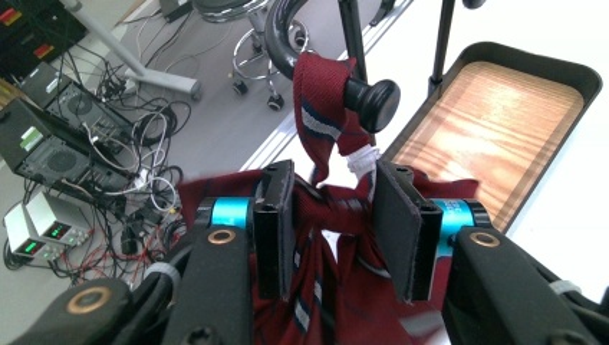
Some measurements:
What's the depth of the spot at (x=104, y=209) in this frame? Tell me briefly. The depth of the spot at (x=104, y=209) is 1.20 m.
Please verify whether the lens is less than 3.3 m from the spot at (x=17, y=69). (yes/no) Yes
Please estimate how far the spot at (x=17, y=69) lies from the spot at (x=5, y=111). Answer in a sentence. The spot at (x=17, y=69) and the spot at (x=5, y=111) are 1.08 m apart.
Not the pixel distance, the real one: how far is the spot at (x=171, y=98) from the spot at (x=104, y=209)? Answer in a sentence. As the crow flies, the spot at (x=171, y=98) to the spot at (x=104, y=209) is 0.58 m.
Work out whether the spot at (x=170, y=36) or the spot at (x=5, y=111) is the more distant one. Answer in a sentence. From the camera's viewpoint, the farther of the spot at (x=170, y=36) and the spot at (x=5, y=111) is the spot at (x=170, y=36).
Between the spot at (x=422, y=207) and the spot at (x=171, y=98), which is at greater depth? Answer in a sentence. Between the spot at (x=171, y=98) and the spot at (x=422, y=207), the one that lies farther from the camera is the spot at (x=171, y=98).
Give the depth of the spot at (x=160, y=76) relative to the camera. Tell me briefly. The depth of the spot at (x=160, y=76) is 1.46 m.
